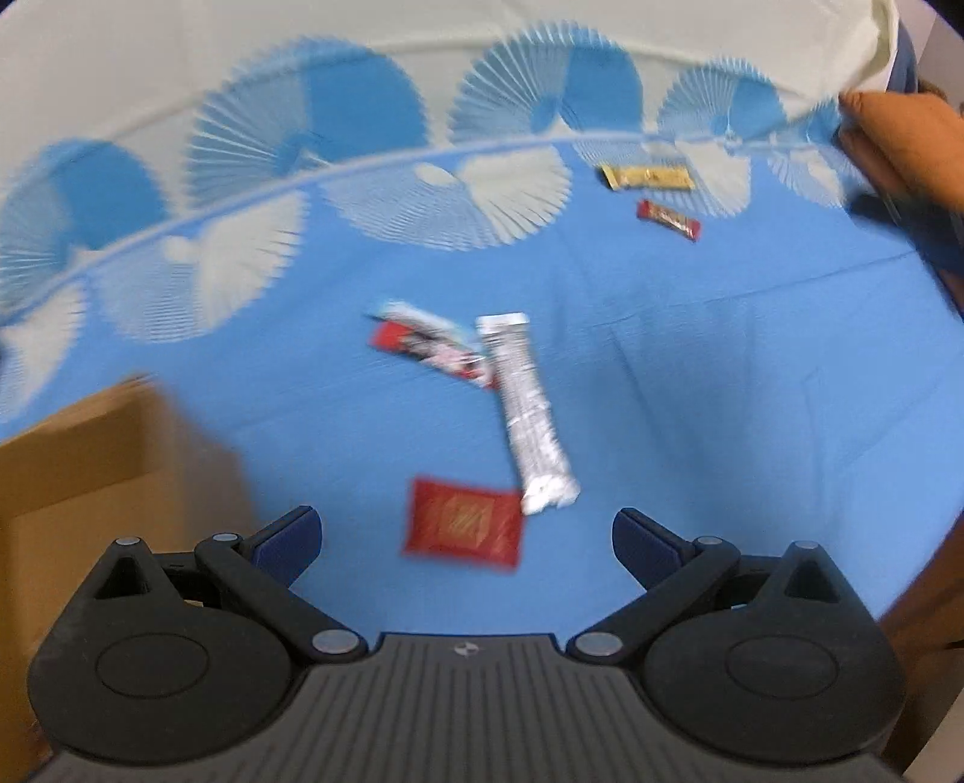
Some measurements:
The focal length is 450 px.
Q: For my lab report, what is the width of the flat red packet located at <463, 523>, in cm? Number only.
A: 5
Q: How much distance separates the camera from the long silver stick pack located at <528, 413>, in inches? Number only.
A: 13
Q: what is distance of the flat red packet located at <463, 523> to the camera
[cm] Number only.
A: 29
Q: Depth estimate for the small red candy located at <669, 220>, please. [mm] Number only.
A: 415
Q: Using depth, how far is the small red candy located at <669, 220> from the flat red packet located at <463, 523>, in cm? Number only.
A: 37
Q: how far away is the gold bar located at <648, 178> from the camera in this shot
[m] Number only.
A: 0.44
